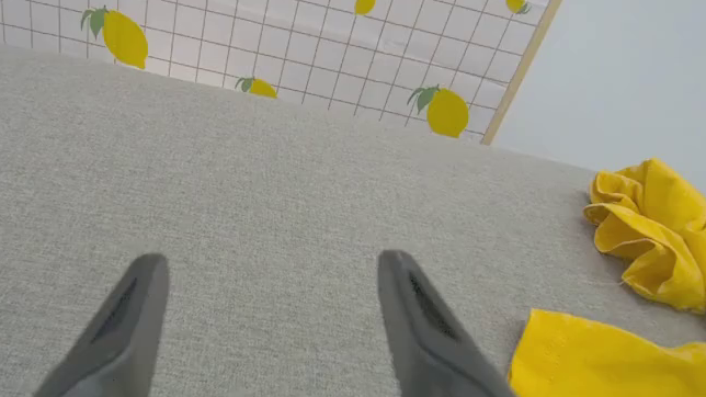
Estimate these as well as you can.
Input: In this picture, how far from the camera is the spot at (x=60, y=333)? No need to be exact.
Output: ~19 centimetres.
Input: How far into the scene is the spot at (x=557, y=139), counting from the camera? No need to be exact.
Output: ~122 centimetres.
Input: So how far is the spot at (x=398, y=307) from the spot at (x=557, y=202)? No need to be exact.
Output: ~35 centimetres.
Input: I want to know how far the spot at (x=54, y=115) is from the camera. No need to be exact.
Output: ~32 centimetres.
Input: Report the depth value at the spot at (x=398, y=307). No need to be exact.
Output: ~9 centimetres.
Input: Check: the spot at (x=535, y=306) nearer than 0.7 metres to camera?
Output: Yes.
